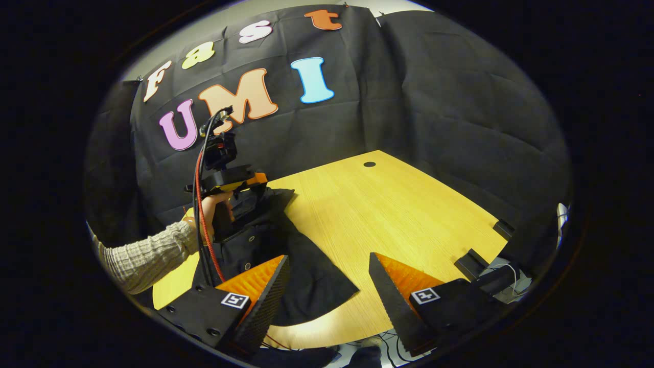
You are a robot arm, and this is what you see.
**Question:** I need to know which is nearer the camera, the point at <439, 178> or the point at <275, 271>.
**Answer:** point at <275, 271>

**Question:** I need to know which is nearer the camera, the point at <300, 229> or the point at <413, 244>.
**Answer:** point at <413, 244>

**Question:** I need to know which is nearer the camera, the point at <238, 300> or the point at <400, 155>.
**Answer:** point at <238, 300>

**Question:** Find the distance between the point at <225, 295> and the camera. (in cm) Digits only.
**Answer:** 6.7

